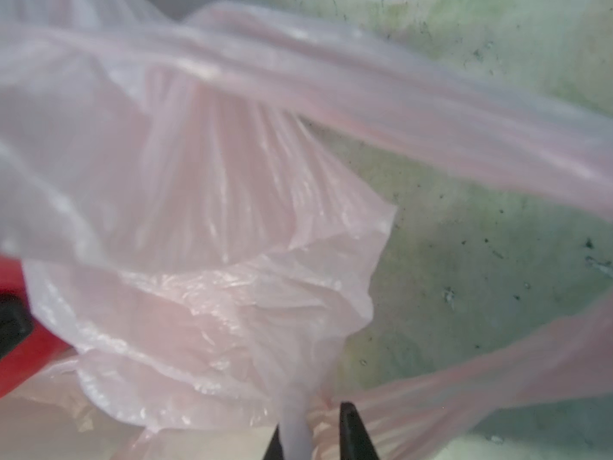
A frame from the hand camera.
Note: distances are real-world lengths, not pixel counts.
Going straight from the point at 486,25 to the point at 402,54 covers 3.7 centimetres.
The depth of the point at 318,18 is 14.4 centimetres.
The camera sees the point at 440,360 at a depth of 12.2 centimetres.
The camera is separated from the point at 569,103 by 12.2 centimetres.
